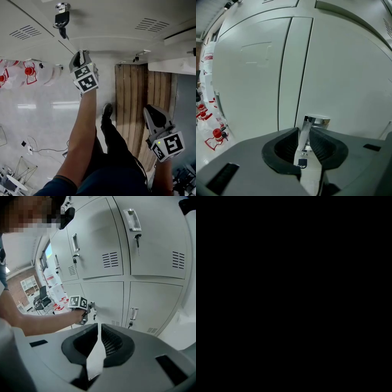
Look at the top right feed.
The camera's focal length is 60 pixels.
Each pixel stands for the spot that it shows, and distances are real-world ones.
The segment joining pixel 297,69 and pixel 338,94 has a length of 7 centimetres.
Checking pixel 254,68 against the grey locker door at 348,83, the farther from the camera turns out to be pixel 254,68.
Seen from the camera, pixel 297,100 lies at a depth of 10 centimetres.
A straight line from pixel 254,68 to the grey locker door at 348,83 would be 17 centimetres long.
